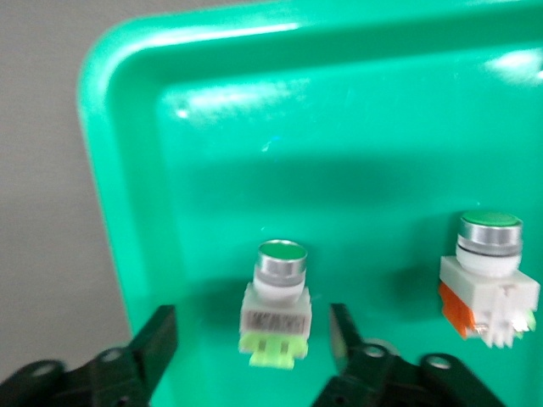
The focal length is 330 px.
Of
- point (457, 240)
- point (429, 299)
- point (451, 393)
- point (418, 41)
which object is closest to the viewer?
point (451, 393)

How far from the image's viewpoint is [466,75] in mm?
163

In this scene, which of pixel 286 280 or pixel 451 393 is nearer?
pixel 451 393

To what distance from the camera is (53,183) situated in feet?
0.604

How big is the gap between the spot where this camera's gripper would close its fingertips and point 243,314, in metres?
0.011

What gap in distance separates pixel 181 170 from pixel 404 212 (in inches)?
4.89

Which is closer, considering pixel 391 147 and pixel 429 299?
pixel 391 147

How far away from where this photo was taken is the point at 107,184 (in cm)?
15.3

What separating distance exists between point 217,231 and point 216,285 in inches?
1.31

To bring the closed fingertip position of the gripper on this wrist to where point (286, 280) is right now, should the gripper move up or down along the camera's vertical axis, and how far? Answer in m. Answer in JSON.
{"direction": "up", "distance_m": 0.025}

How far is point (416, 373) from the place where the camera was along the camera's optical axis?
10.5 centimetres

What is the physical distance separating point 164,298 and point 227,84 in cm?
11.9

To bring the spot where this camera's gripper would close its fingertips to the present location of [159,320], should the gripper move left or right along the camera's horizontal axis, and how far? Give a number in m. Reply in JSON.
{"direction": "left", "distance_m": 0.038}

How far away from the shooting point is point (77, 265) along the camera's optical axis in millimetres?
196

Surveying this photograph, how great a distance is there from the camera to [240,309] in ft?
0.651

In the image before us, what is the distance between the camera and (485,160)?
0.173m

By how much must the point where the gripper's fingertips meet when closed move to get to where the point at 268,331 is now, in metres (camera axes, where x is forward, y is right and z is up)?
(0.006, 0.007, -0.002)

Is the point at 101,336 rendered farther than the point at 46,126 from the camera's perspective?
Yes

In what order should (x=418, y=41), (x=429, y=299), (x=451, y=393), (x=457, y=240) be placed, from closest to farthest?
(x=451, y=393)
(x=418, y=41)
(x=457, y=240)
(x=429, y=299)

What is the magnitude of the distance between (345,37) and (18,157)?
18.4 centimetres

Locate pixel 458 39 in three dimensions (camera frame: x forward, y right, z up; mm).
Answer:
(151, 86, 78)

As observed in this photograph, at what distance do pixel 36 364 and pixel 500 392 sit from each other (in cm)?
25.1

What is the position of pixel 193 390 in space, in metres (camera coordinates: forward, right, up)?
(0.200, -0.050, -0.113)

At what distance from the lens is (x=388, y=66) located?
0.163 m

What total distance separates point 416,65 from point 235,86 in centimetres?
9.1

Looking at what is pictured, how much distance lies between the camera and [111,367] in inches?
4.09

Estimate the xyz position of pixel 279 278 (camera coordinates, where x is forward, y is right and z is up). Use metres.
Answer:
(0.169, 0.003, -0.037)
